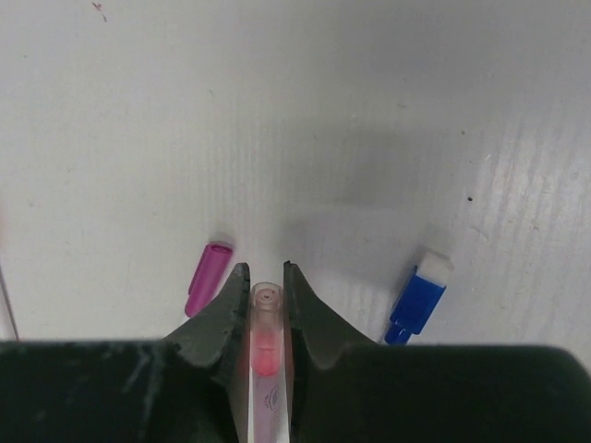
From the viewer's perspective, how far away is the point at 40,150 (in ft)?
0.719

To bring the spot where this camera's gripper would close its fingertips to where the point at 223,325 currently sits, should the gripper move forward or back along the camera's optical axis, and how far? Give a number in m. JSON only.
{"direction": "back", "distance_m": 0.063}

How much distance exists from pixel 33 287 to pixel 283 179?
187 mm

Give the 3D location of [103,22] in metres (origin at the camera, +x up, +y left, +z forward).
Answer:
(0.097, 0.094, 0.189)

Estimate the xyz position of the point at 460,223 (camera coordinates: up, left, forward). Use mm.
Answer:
(-1, -64, 158)

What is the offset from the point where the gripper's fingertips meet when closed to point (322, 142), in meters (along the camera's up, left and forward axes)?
(0.052, -0.021, 0.019)

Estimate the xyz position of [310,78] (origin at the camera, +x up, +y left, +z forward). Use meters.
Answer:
(0.059, -0.006, 0.164)

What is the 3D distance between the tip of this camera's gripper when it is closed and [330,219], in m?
0.041

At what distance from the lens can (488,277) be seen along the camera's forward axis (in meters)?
0.159

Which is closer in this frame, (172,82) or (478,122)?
(478,122)

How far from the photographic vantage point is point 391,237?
168 mm

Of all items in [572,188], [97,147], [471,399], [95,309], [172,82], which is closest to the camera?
[471,399]

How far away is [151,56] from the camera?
0.185 meters

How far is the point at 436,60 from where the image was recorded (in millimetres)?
149

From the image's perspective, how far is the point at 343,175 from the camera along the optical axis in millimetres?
168

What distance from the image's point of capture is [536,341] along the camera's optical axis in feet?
0.521

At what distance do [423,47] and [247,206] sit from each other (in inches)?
3.82

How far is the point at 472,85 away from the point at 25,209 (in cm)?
24.8

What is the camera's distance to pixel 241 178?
0.602 feet

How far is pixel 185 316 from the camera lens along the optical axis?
211 millimetres

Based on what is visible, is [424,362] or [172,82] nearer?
[424,362]

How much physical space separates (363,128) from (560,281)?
0.093m

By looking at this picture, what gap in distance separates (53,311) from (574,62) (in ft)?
0.957

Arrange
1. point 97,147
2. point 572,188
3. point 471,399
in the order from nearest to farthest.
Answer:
point 471,399
point 572,188
point 97,147

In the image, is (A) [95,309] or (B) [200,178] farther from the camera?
(A) [95,309]

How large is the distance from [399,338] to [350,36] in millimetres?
123

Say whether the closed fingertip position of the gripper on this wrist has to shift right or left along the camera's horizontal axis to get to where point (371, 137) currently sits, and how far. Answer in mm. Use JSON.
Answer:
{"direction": "right", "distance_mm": 40}
